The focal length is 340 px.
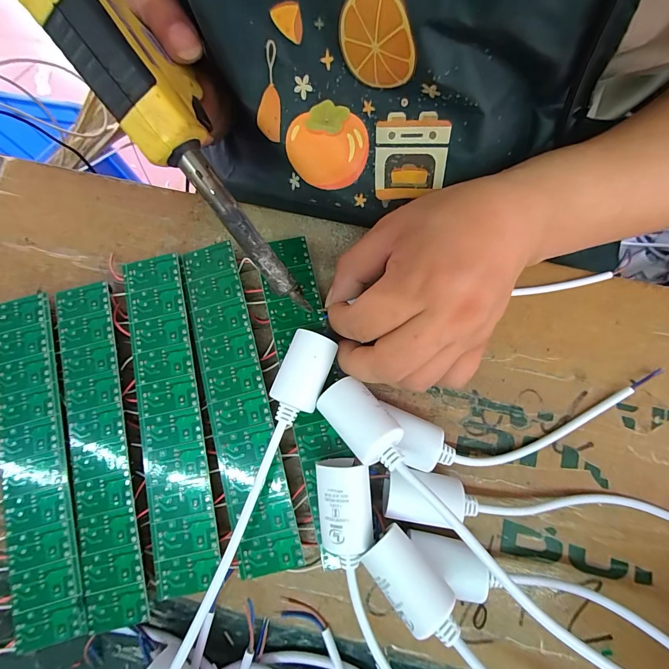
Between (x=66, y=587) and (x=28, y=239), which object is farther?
(x=28, y=239)

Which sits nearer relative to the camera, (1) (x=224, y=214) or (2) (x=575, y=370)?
(1) (x=224, y=214)

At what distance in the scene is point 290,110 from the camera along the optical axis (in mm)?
197

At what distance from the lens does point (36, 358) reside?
21.5 cm

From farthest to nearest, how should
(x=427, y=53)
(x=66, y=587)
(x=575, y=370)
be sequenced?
1. (x=575, y=370)
2. (x=66, y=587)
3. (x=427, y=53)

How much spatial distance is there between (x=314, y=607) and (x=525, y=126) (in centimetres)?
31.2

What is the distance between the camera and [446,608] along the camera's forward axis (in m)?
0.160

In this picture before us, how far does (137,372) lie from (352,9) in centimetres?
22.8

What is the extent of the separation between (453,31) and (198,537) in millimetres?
286

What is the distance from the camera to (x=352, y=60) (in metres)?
0.184

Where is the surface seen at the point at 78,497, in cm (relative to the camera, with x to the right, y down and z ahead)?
(-15.2, 9.7, 20.1)

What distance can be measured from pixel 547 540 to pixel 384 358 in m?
0.161

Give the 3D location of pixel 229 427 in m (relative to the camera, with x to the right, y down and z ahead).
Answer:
(-0.064, 0.057, 0.208)

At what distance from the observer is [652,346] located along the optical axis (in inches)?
9.12

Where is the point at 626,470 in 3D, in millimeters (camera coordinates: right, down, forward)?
(186, 87, 218)

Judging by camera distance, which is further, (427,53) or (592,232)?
(592,232)

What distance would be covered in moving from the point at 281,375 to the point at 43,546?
0.548 ft

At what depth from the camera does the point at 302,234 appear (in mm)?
249

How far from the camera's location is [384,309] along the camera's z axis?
0.168 metres

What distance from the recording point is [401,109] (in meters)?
0.194

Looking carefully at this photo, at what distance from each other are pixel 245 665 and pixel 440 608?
0.116 meters

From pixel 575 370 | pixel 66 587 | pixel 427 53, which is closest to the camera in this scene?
pixel 427 53

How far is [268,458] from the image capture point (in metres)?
0.192
